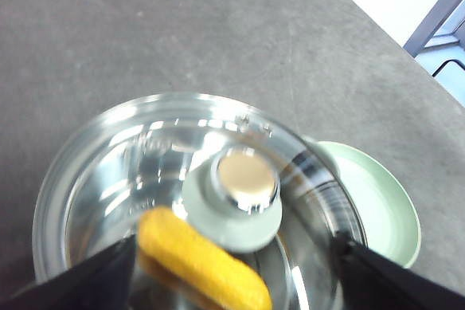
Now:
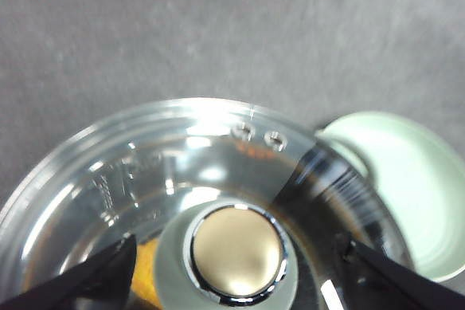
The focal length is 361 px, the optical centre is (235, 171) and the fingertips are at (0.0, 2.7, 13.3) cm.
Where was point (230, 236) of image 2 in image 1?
[242, 169]
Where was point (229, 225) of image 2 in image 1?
[241, 163]
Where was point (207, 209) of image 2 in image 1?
[223, 154]
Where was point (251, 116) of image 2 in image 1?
[249, 114]
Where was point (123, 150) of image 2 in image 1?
[147, 127]
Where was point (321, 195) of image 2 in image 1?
[304, 196]
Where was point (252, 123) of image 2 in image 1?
[250, 116]
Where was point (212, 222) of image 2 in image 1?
[229, 160]
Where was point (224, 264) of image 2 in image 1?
[238, 184]
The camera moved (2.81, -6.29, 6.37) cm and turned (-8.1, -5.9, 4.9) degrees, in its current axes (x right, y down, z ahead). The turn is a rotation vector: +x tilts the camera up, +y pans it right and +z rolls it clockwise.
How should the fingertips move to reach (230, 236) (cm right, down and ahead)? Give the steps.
Same point in image 1: (242, 169)
Lens distortion: small
Corrected for the turn = (242, 169) rotated by (8.1, 5.9, -4.9) degrees = (277, 115)
Shift in y = 115 − 236 = -121 px
Pixels from centre = 115 − 171 = -56 px
Depth = (focal length × move down − pixels from centre × move ahead) / shift = (361 × (-6.29) − (-56) × 6.37) / (-121) = (-2270.69 − (-356.72)) / (-121) = -1913.97 / (-121) = 15.8 cm
Right of the camera = (x − centre x) × depth / focal length = (230 − 235) × 15.8 / 361 = -0.2 cm
Down from the camera = (y − centre y) × depth / focal length = (236 − 171) × 15.8 / 361 = 2.8 cm
Offset = (right, down, depth) − fingertips = (-0.2, 2.8, 15.8) − (0.0, 2.7, 13.3) = (-0.2, 0.1, 2.5) cm
Is that point where the fingertips would close? no
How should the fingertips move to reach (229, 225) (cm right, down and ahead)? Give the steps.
Same point in image 1: (241, 163)
Lens distortion: small
Corrected for the turn = (241, 163) rotated by (8.1, 5.9, -4.9) degrees = (276, 109)
Shift in y = 109 − 225 = -116 px
Pixels from centre = 109 − 171 = -62 px
Depth = (focal length × move down − pixels from centre × move ahead) / shift = (361 × (-6.29) − (-62) × 6.37) / (-116) = (-2270.69 − (-394.94)) / (-116) = -1875.75 / (-116) = 16.2 cm
Right of the camera = (x − centre x) × depth / focal length = (229 − 235) × 16.2 / 361 = -0.3 cm
Down from the camera = (y − centre y) × depth / focal length = (225 − 171) × 16.2 / 361 = 2.4 cm
Offset = (right, down, depth) − fingertips = (-0.3, 2.4, 16.2) − (0.0, 2.7, 13.3) = (-0.3, -0.3, 2.9) cm
Is that point where the fingertips would close? no
